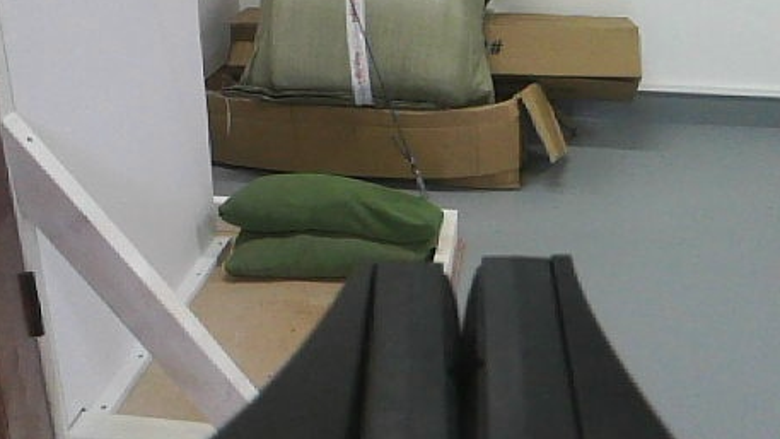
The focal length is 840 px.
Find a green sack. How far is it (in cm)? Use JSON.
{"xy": [279, 204], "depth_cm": 179.2}
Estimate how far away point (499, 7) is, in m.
2.665
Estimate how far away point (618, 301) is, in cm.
178.5
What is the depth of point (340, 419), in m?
0.086
